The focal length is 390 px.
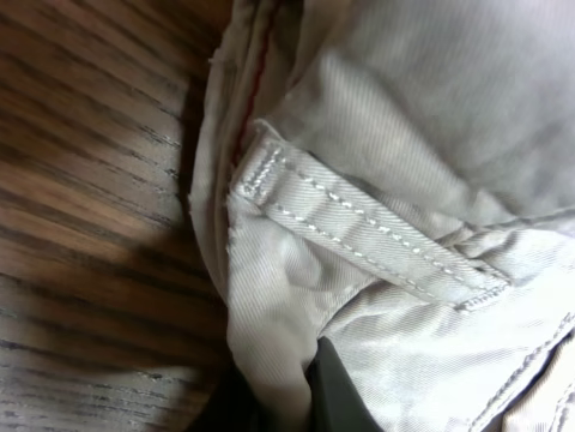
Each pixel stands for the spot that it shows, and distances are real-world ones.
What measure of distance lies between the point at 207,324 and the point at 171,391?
19 mm

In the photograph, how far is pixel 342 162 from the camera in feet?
0.294

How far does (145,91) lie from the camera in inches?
2.90

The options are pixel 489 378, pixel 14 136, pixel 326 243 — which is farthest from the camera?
pixel 489 378

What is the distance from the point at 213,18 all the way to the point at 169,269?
52 mm

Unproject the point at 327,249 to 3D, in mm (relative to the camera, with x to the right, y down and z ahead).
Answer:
(9, 8, 93)

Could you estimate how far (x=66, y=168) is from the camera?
0.237 feet

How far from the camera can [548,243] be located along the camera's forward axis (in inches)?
4.86

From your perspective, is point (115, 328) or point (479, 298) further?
point (479, 298)

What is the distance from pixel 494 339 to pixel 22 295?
13.5 centimetres

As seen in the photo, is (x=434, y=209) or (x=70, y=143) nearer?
(x=70, y=143)

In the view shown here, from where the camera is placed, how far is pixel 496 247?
115 mm

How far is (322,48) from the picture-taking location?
81mm

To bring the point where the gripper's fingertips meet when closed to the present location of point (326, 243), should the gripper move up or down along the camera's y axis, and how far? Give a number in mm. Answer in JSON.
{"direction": "up", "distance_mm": 28}

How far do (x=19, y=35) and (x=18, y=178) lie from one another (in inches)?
0.96

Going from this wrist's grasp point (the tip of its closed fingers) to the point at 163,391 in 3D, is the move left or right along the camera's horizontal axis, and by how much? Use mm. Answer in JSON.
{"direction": "left", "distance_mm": 29}

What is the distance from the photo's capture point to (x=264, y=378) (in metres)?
0.072

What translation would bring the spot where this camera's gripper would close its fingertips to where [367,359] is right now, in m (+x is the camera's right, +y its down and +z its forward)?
(0.024, 0.006, 0.014)

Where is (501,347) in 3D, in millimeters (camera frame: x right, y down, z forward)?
(74, 45, 133)

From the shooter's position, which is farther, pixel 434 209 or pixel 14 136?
pixel 434 209

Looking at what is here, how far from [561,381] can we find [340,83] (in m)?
0.153

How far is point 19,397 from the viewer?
81 millimetres

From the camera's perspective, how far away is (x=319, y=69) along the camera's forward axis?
0.081 metres

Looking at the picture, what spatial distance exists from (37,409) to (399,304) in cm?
9.0

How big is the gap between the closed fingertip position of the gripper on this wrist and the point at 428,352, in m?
0.050

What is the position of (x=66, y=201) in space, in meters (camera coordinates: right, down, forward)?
(-0.042, -0.003, 0.074)

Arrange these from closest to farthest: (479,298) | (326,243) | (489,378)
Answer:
(326,243) < (479,298) < (489,378)
